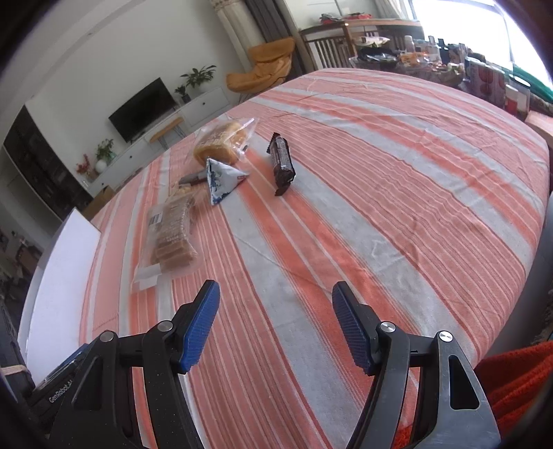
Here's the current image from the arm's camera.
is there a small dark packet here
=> Yes
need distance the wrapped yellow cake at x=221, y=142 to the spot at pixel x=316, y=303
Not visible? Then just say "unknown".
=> 0.251 meters
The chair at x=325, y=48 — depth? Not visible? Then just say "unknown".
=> 1.519 meters
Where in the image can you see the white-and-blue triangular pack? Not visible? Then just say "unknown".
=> x=221, y=179
